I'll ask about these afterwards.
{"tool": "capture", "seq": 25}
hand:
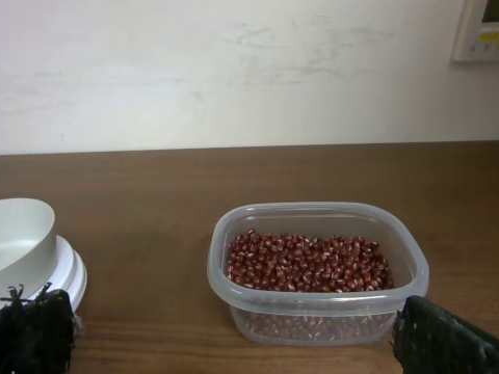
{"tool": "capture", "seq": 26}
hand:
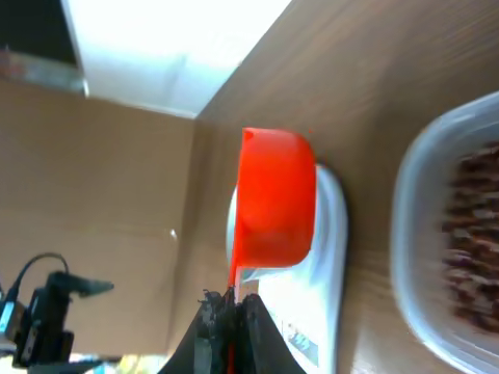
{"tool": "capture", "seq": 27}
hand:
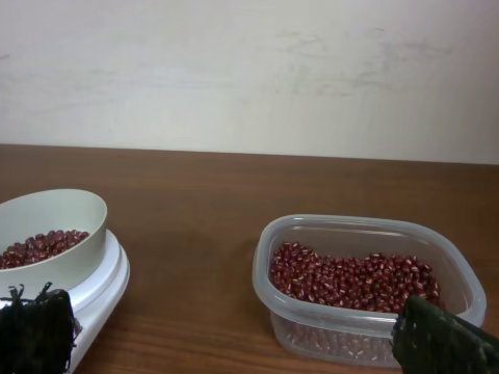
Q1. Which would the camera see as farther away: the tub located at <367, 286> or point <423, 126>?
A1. Point <423, 126>

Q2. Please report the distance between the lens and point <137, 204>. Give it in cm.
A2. 47.8 cm

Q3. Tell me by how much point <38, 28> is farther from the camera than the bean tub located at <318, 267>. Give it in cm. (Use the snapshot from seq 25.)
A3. 25.1 cm

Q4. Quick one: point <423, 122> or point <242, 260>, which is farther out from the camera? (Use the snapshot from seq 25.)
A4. Point <423, 122>

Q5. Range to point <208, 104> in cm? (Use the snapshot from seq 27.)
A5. 60.1 cm

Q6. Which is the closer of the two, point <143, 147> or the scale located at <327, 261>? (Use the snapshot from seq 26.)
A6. The scale located at <327, 261>

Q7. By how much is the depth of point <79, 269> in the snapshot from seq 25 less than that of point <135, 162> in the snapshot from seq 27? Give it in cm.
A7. 28.3 cm

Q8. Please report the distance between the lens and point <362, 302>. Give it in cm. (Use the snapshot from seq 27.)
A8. 27.4 cm

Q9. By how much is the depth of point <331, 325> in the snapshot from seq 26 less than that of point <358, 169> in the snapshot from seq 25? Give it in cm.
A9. 22.3 cm

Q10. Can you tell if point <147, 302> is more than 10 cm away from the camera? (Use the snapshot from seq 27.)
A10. Yes

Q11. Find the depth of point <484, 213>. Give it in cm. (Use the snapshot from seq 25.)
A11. 42.5 cm

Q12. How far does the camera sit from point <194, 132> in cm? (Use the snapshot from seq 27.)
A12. 62.9 cm

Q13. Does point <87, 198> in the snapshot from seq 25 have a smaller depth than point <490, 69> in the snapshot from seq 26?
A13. No

